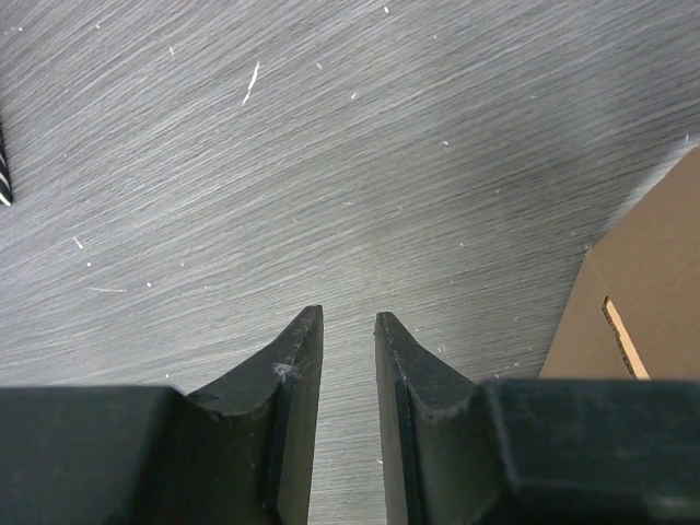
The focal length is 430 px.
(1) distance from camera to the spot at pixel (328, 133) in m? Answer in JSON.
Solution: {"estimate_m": 0.233}
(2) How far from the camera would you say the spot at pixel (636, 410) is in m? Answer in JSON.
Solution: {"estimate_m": 0.034}
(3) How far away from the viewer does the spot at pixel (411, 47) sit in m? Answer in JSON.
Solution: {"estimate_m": 0.208}
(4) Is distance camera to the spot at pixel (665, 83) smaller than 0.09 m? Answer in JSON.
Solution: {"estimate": false}
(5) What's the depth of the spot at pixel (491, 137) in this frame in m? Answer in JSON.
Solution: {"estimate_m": 0.208}
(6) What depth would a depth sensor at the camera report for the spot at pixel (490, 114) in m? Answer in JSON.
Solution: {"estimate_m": 0.205}
